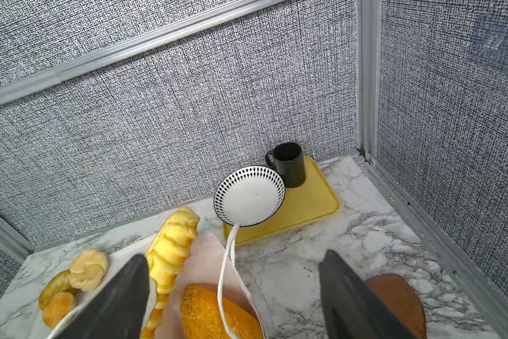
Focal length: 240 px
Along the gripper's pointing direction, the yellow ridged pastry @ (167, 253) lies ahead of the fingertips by 13.0 centimeters.
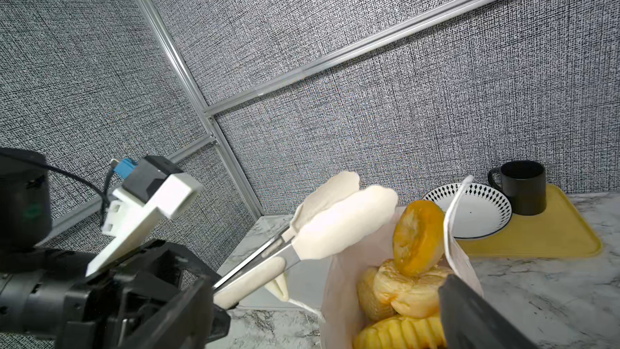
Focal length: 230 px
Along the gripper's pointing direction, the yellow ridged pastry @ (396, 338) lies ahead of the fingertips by 8.8 centimeters.
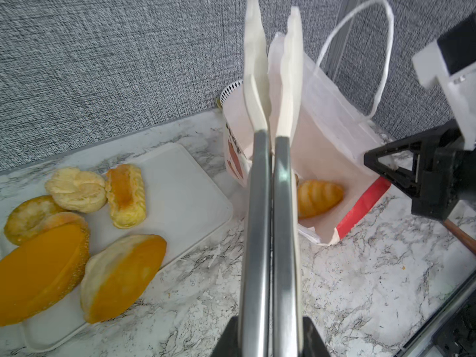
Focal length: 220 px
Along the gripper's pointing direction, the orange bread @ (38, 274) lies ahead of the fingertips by 18.6 centimeters.
